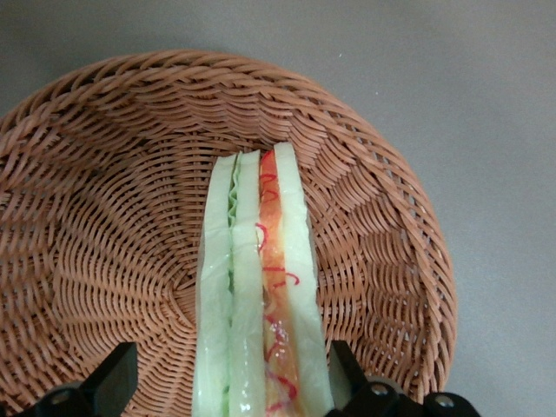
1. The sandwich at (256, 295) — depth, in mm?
133
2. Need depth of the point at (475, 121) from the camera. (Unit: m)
0.217
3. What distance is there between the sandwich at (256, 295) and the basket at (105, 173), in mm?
144
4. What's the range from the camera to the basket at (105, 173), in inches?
8.5
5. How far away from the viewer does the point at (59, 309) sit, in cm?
23.4
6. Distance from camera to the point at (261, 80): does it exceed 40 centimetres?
no
